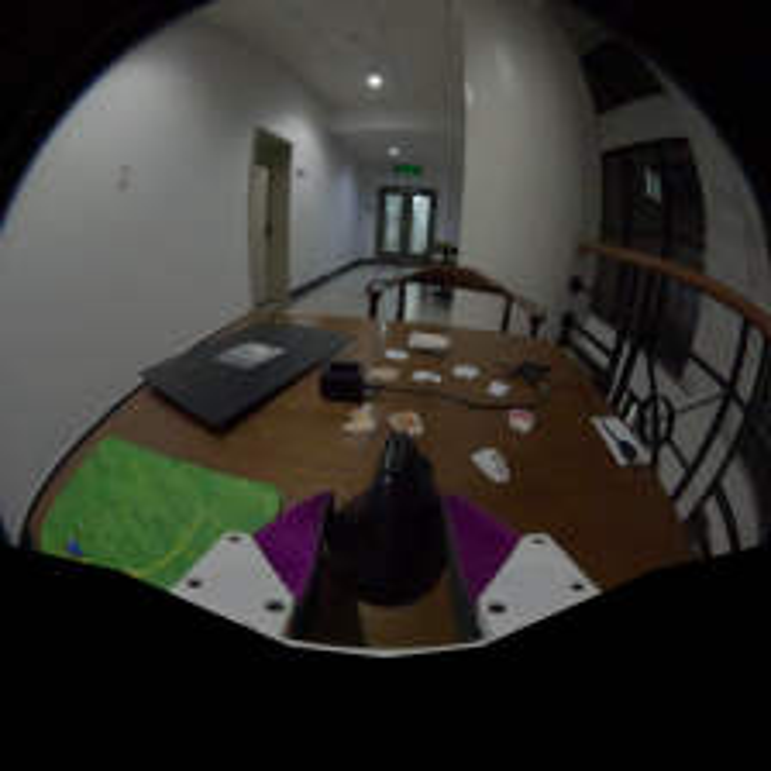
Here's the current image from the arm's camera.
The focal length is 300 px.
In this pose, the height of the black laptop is 0.7 inches.
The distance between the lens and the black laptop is 13.8 inches.
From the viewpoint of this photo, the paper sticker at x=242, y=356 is 16.2 inches away.
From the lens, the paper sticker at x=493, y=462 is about 10.6 inches away.
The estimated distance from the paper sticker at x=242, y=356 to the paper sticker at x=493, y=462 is 14.4 inches.
